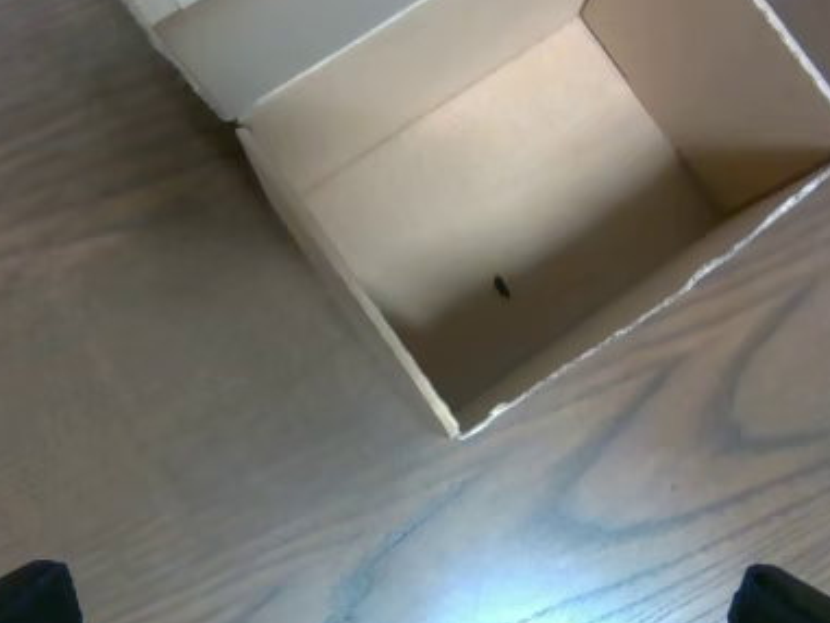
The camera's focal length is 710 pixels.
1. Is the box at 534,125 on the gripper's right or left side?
The side of the gripper that the box is on is the right.
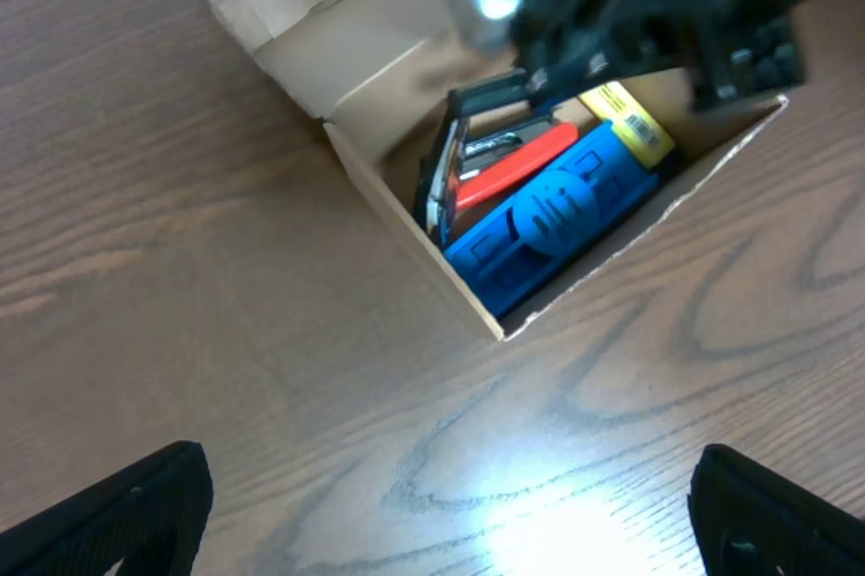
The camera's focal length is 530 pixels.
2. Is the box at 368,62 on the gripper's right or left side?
The side of the gripper that the box at 368,62 is on is the left.
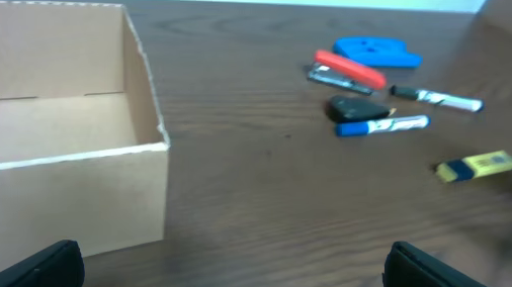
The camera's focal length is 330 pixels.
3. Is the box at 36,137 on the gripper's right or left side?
The side of the gripper that the box at 36,137 is on is the left.
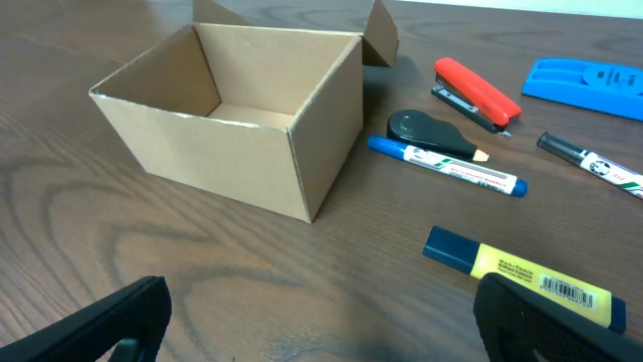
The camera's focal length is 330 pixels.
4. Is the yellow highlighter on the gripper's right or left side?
The side of the gripper that the yellow highlighter is on is the right.
